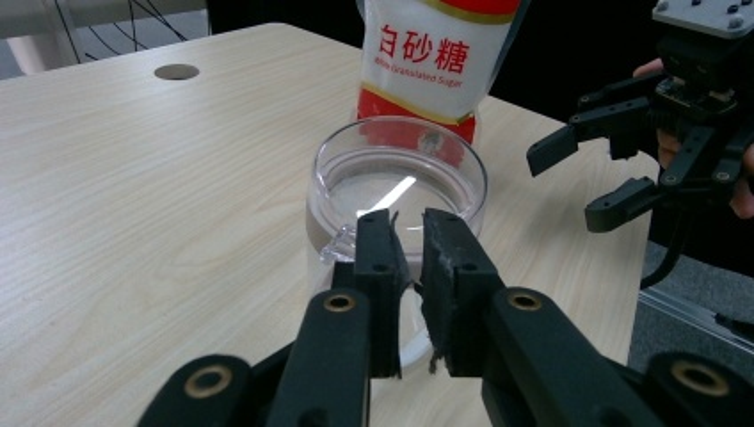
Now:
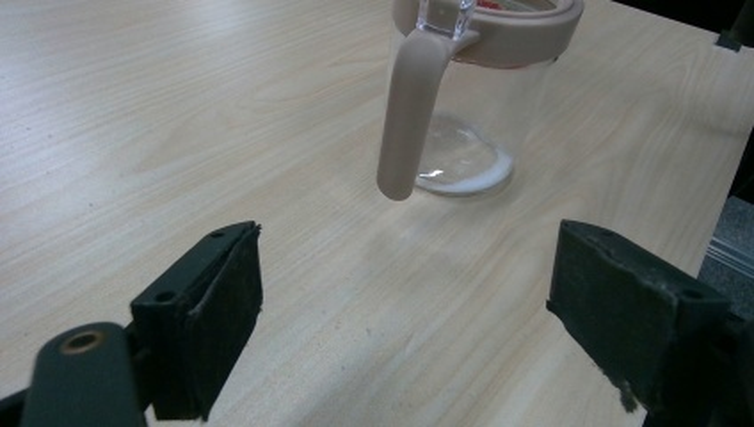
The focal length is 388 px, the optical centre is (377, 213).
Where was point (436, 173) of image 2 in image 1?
hidden
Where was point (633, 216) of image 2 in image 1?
hidden
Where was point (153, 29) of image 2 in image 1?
[66, 176]
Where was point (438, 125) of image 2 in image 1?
hidden
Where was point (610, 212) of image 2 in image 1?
hidden
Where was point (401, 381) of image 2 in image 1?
out of view
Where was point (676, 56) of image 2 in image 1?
[579, 168]
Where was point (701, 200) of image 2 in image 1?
[610, 341]
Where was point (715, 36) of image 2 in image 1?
[608, 145]
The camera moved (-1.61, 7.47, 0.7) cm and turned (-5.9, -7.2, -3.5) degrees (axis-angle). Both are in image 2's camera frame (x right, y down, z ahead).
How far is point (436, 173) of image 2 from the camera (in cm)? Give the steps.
Match in image 1: hidden, so can't triangulate
Estimated depth ~ 20.0 cm
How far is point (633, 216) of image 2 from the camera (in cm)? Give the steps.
Match in image 1: hidden, so can't triangulate
Estimated depth ~ 21.2 cm
